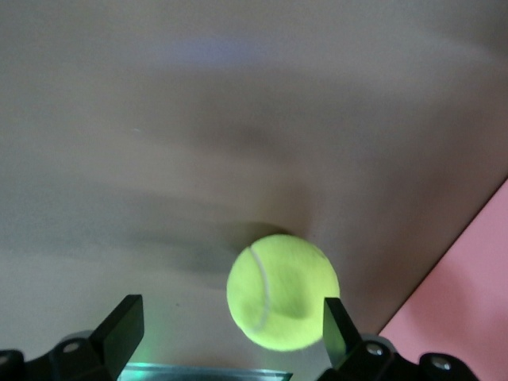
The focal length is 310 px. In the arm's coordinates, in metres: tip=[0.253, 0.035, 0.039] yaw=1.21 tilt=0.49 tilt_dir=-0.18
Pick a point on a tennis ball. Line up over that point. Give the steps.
Tennis ball: pixel (281, 279)
Where the gripper would land: (233, 273)
Error right in the picture: about 0.025 m
Error up in the picture: about 0.006 m
Picture right, in the arm's axes = (cos(yaw), sin(yaw)) = (cos(1.21), sin(1.21)) = (0.353, 0.936)
Picture up, in the arm's axes = (-sin(yaw), cos(yaw)) = (-0.936, 0.353)
Move = error right * picture right + error up * picture up = 0.025 * (0.353, 0.936) + 0.006 * (-0.936, 0.353) = (0.003, 0.026) m
Target = tip + move = (0.253, 0.035) + (0.003, 0.026) = (0.256, 0.061) m
Distance to move = sqrt(0.003^2 + 0.026^2) = 0.026 m
Already lined up (within 0.02 m)? 0.026 >= 0.02, so no
